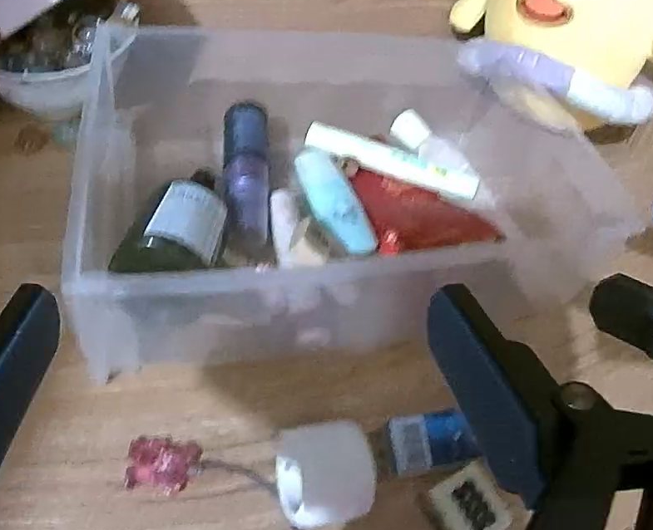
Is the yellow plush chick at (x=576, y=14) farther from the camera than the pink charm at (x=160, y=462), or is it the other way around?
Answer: yellow plush chick
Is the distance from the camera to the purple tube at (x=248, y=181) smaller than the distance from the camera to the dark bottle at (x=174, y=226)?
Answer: No
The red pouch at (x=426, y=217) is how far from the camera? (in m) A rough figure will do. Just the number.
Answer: 0.27
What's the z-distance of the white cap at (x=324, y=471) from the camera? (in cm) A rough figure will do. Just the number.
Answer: 16
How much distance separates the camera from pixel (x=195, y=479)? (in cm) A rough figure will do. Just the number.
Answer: 19
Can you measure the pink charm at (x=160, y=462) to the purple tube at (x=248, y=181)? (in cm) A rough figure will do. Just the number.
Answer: 14
